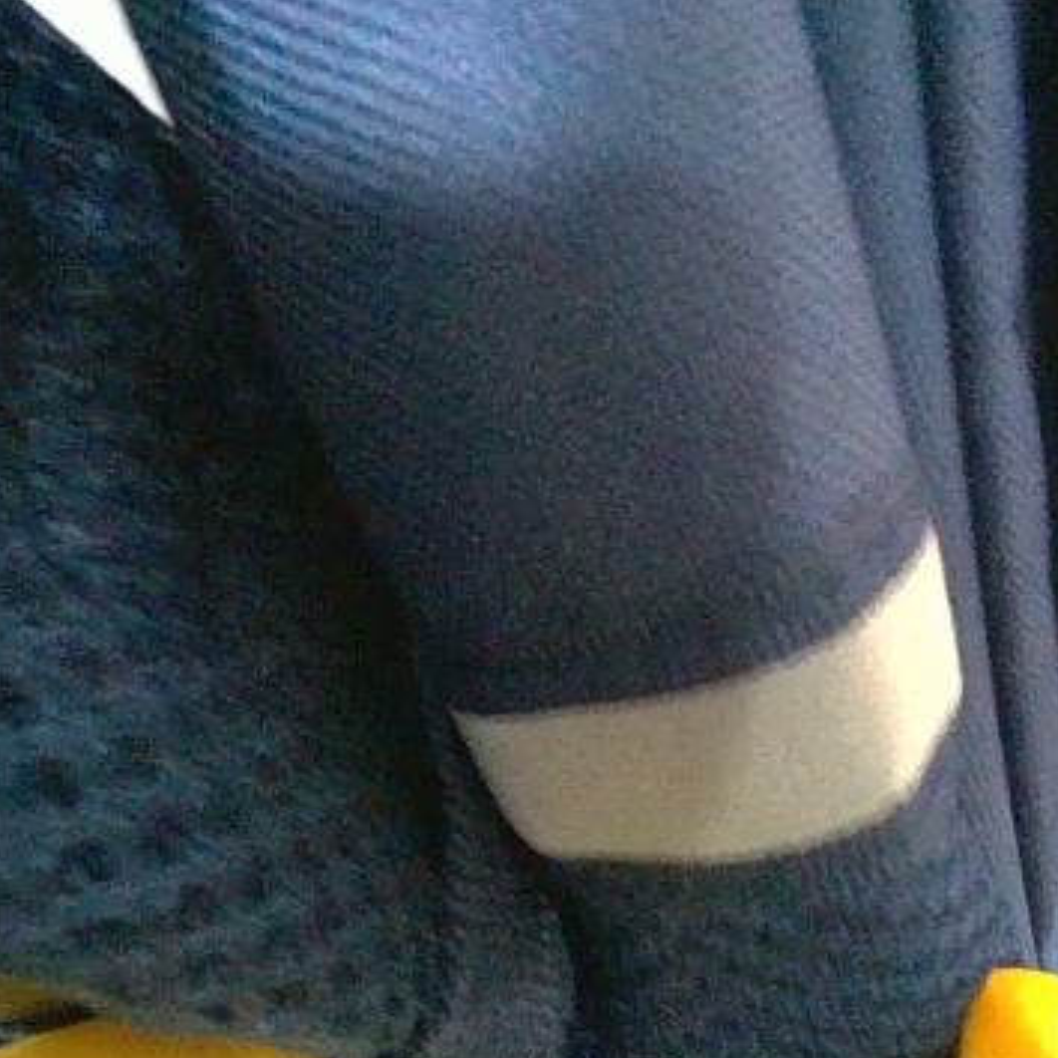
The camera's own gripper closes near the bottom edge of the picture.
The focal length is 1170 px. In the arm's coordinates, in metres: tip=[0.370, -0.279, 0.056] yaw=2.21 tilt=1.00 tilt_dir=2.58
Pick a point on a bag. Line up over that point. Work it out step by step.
Bag: pixel (694, 509)
Going straight down, the gripper lands at: (665, 1025)
Gap right in the picture ≈ -0.014 m, ignoring height (the point only appears right of the landing spot because of the viewpoint)
Gap up in the picture ≈ 0.044 m
Picture right, in the arm's axes = (cos(yaw), sin(yaw)) = (cos(2.21), sin(2.21)) = (-0.597, 0.803)
Picture up, in the arm's axes = (-sin(yaw), cos(yaw)) = (-0.803, -0.597)
Move = gap right · picture right + gap up · picture up = -0.014 · (-0.597, 0.803) + 0.044 · (-0.803, -0.597) = (-0.027, -0.038) m
New position = tip + move = (0.370, -0.279) + (-0.027, -0.038) = (0.343, -0.317) m
Length of the move = √((-0.027)² + (-0.038)²) = 0.047 m
Lined up already (within 0.02 m)? 0.047 ≥ 0.02, so no
